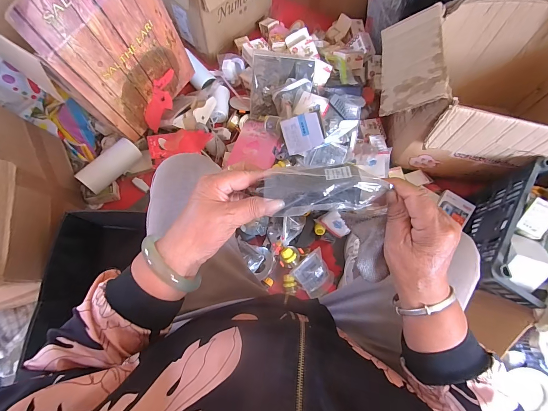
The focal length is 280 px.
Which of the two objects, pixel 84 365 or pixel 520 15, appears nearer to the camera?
pixel 84 365

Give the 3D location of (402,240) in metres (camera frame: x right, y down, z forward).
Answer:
(0.121, 0.032, 0.265)

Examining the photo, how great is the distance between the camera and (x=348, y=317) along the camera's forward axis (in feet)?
1.46

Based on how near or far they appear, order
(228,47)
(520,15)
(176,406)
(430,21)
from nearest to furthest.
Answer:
1. (176,406)
2. (430,21)
3. (520,15)
4. (228,47)

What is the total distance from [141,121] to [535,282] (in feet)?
3.47

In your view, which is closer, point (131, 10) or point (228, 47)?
point (131, 10)

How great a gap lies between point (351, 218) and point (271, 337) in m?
0.15

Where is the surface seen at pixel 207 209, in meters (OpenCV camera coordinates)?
(-0.062, 0.004, 0.266)

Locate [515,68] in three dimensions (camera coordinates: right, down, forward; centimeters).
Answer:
(83.4, -47.4, 97.4)

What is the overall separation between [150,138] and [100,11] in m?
0.36

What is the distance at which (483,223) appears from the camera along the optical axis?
2.553 ft

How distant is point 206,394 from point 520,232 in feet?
2.45

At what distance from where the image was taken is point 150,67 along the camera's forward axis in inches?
29.37

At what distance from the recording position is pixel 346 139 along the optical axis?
858 mm

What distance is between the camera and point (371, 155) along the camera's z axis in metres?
0.85

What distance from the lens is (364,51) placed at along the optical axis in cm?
97.7

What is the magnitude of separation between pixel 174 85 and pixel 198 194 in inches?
29.00

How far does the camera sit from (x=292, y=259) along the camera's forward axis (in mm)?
814

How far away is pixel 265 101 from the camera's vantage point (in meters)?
0.93

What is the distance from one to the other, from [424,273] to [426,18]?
2.537ft

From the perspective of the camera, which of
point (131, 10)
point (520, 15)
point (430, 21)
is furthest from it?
point (520, 15)

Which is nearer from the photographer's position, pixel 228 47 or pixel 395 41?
pixel 395 41

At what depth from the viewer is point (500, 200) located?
76.1cm
